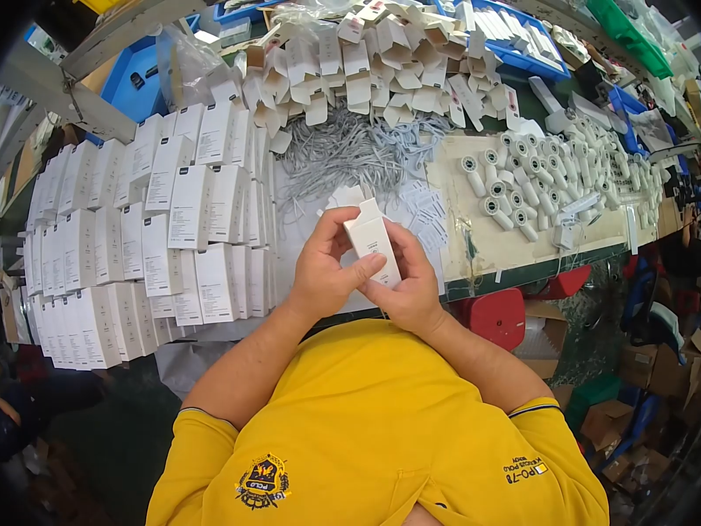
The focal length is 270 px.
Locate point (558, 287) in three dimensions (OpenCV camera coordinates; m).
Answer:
(0.978, 0.114, 0.987)

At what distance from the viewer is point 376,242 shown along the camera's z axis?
0.981 ft

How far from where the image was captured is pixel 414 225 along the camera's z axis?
618 millimetres

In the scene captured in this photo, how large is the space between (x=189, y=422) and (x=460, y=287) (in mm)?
630

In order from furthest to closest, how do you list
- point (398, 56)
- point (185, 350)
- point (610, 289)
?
point (610, 289) → point (185, 350) → point (398, 56)

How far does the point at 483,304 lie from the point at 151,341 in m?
1.007

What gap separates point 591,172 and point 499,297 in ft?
1.926

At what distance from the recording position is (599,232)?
0.650 m

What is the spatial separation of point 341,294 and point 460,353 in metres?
0.179

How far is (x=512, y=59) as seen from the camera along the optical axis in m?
0.593

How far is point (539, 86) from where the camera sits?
616mm

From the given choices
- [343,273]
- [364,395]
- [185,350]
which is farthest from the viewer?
[185,350]

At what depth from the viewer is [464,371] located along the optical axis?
31.7 cm

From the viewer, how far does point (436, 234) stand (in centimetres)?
61.9

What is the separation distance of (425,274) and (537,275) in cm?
57.6

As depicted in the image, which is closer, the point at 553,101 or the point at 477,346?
the point at 477,346

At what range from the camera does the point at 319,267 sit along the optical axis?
0.296 m

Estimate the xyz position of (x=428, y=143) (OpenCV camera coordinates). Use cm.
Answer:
(19.3, -30.2, 61.0)

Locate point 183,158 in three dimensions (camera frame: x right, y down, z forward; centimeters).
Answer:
(-26.0, -16.1, 33.6)

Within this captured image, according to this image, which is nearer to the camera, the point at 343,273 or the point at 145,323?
the point at 343,273

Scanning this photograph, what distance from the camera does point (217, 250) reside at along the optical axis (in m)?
0.370

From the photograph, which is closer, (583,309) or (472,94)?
(472,94)

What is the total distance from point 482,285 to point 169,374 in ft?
4.526
